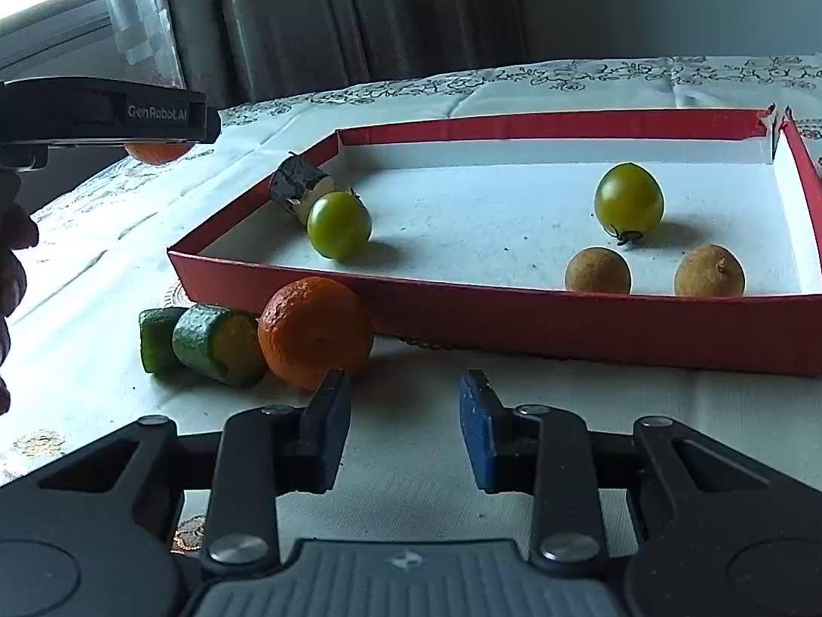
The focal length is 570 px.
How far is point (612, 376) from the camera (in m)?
0.188
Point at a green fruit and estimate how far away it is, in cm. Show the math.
Pixel: (341, 224)
Edge pixels: (318, 198), (356, 251)
Size in pixels = √((356 - 318)² + (251 - 198)²) = 65 px
Actual size ≈ 3.5 cm
Depth = focal length × actual size / size in pixels = 570 × 3.5 / 65 = 30.7 cm
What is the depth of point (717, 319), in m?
0.161
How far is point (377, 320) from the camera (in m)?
0.230
